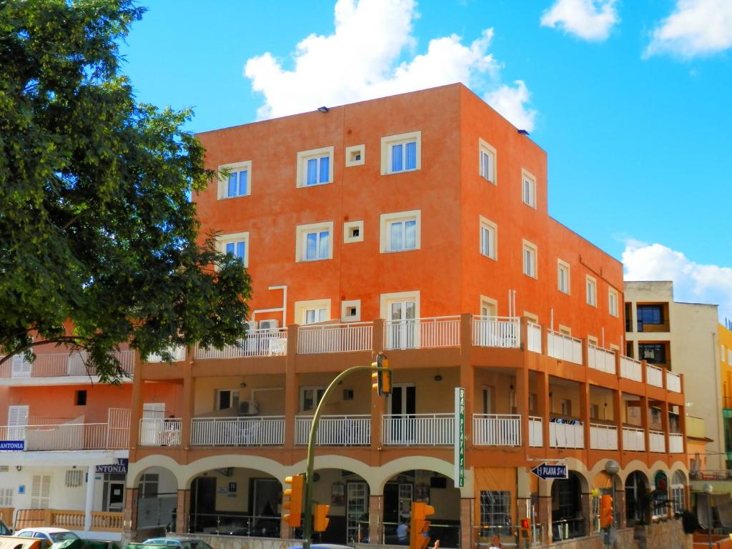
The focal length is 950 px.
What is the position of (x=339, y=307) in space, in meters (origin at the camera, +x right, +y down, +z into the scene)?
(-0.97, 1.21, 35.50)

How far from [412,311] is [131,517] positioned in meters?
12.6

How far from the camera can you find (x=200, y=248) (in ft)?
78.3

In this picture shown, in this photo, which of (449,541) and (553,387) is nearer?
(449,541)

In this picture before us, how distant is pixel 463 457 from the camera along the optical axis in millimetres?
29078

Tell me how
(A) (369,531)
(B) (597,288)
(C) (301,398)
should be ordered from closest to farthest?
(A) (369,531) → (C) (301,398) → (B) (597,288)

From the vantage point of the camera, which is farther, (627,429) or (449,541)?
(627,429)

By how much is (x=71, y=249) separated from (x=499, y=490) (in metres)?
16.2

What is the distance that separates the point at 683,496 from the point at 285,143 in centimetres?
2639

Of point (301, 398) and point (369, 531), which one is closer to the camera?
point (369, 531)

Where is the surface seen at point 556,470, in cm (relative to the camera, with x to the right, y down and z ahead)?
(574, 591, 2875)

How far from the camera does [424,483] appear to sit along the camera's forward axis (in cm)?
3419

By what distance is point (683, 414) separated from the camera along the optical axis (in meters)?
48.3

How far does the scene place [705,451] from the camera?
60938 millimetres

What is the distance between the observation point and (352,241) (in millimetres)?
35844

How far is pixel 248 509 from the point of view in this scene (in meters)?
37.0

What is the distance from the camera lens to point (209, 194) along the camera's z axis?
130 feet

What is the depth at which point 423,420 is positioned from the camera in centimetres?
3047

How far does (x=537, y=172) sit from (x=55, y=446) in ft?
74.7

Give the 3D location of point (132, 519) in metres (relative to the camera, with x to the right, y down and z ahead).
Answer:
(-8.45, 8.87, 34.56)

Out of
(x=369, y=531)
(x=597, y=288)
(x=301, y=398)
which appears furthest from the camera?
(x=597, y=288)

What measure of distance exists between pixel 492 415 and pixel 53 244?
15.9 meters

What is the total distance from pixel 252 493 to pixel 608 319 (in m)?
21.6
